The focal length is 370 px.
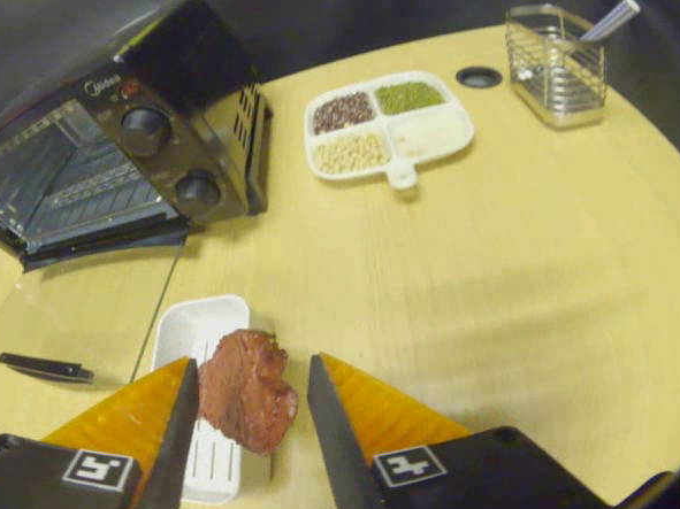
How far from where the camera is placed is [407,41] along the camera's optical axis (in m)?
0.54

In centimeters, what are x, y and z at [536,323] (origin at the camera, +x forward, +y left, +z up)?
(20.8, -12.8, -5.3)

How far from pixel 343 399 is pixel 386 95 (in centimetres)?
34.2

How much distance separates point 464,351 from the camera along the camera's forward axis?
21.4 centimetres

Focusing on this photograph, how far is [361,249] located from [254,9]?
483mm

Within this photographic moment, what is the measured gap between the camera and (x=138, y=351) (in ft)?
0.90

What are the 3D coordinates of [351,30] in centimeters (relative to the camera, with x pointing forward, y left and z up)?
(50.6, -4.2, 41.6)

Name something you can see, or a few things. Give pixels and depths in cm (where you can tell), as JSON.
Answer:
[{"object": "white tray", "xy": [198, 331], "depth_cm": 24.0}, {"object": "toaster oven", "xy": [106, 147]}]

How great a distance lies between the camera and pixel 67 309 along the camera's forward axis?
320mm

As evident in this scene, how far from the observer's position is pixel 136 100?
187mm

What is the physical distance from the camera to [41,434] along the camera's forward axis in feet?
0.77

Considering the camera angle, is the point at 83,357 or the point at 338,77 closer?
the point at 83,357

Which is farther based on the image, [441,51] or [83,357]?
[441,51]

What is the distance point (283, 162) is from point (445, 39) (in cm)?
32.5

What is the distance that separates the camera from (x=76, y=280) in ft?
1.12

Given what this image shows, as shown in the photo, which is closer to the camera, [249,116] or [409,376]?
[409,376]

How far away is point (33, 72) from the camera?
433 mm

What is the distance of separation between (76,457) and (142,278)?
11.62 inches
